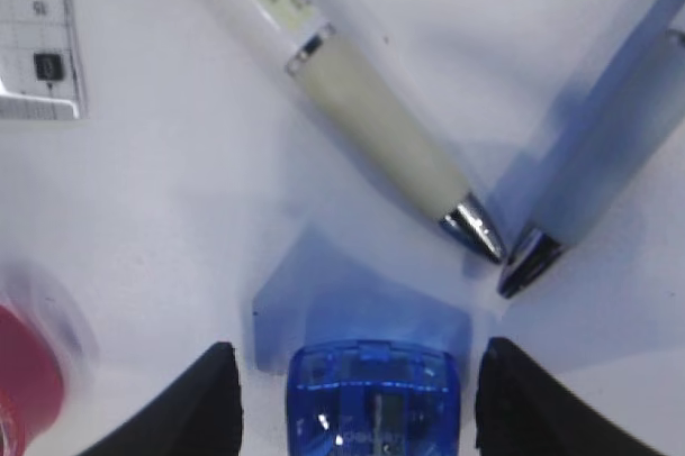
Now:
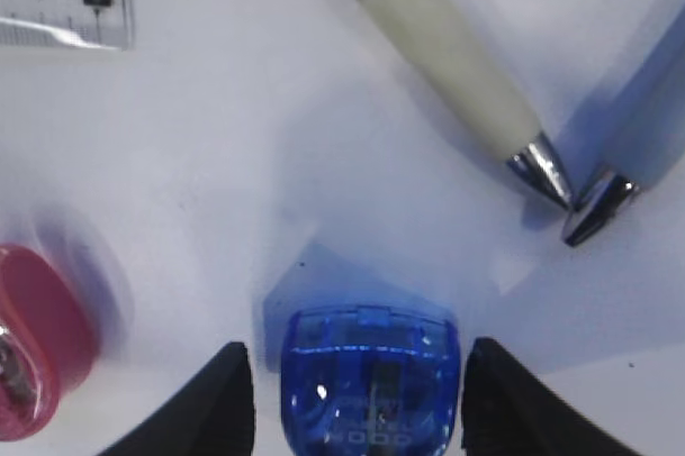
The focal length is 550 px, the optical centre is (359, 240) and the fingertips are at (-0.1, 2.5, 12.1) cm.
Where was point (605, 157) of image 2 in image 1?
[533, 216]
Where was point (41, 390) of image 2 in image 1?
[7, 438]
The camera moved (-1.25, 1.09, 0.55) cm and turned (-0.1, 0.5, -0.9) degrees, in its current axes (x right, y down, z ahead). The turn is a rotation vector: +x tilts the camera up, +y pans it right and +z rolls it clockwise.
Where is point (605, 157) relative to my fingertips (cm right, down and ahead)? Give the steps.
Match in image 1: (533, 216)
Lens distortion: small
Without the rotation = (533, 216) rotated by (0.1, -0.5, 0.9) degrees = (528, 218)
Parallax in x = 528 - 605 = -77 px
Pixels from centre = 528 - 359 = 169 px
Depth = (focal length × move right - pixels from centre × move ahead) / parallax = (550 × (-1.25) - 169 × 0.55) / (-77) = (-687.5 - 92.95) / (-77) = -780.45 / (-77) = 10.1 cm
Right of the camera = (x - centre x) × depth / focal length = (605 - 359) × 10.1 / 550 = 4.5 cm
Down from the camera = (y - centre y) × depth / focal length = (157 - 240) × 10.1 / 550 = -1.5 cm
Offset = (right, down, depth) - fingertips = (4.5, -1.5, 10.1) - (-0.1, 2.5, 12.1) = (4.6, -4.0, -2.0) cm
Between the fingers? no
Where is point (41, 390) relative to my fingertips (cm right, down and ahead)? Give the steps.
Match in image 1: (7, 438)
Lens distortion: small
Without the rotation = (7, 438) rotated by (0.1, -0.5, 0.9) degrees = (-3, 432)
Parallax in x = -3 - 41 = -44 px
Pixels from centre = -3 - 359 = -362 px
Depth = (focal length × move right - pixels from centre × move ahead) / parallax = (550 × (-1.25) - (-362) × 0.55) / (-44) = (-687.5 - (-199.1)) / (-44) = -488.4 / (-44) = 11.1 cm
Right of the camera = (x - centre x) × depth / focal length = (41 - 359) × 11.1 / 550 = -6.4 cm
Down from the camera = (y - centre y) × depth / focal length = (390 - 240) × 11.1 / 550 = 3.0 cm
Offset = (right, down, depth) - fingertips = (-6.4, 3.0, 11.1) - (-0.1, 2.5, 12.1) = (-6.3, 0.5, -1.0) cm
Between the fingers? no
